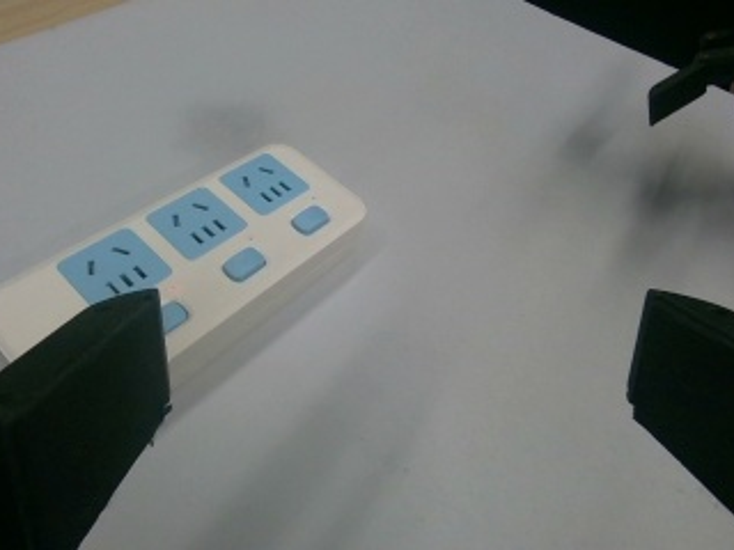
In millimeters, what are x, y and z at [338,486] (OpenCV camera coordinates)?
(-12, 86, 201)

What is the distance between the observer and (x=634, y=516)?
0.221 metres

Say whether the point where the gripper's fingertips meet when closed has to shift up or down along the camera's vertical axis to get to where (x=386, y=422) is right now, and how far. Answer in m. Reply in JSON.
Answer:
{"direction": "down", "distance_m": 0.058}

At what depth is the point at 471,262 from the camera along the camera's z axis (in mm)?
290

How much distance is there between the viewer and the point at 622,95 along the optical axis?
446 mm

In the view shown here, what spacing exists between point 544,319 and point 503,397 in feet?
0.191

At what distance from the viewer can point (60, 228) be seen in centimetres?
24.5

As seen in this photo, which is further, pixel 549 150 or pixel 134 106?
pixel 549 150

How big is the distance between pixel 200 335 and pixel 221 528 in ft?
0.239

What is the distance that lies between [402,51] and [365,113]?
9.8 centimetres

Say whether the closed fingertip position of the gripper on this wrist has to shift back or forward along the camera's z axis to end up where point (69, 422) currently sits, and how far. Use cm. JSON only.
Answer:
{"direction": "back", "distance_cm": 5.2}

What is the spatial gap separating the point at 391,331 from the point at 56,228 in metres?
0.177

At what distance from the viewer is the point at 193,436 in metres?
0.201

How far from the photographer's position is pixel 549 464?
22.7 cm

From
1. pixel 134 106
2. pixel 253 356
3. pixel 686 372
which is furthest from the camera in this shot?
pixel 134 106

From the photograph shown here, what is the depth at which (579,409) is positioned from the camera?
0.247 meters

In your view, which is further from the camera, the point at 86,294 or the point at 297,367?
the point at 297,367

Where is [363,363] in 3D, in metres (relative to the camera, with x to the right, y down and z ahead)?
(-0.002, 0.042, 0.237)

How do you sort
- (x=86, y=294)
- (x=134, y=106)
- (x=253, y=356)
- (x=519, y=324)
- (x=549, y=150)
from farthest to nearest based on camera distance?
(x=549, y=150)
(x=134, y=106)
(x=519, y=324)
(x=253, y=356)
(x=86, y=294)

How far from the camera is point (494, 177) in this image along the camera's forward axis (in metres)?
0.340

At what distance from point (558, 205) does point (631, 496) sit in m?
0.184

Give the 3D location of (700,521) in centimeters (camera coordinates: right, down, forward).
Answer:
(15.0, 11.1, 22.6)

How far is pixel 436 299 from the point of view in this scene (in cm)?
26.9

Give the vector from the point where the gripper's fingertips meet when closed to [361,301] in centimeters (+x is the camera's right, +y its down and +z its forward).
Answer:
(-0.9, 0.6, 14.4)

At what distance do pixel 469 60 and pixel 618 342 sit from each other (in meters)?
0.270

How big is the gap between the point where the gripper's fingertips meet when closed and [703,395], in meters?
0.060
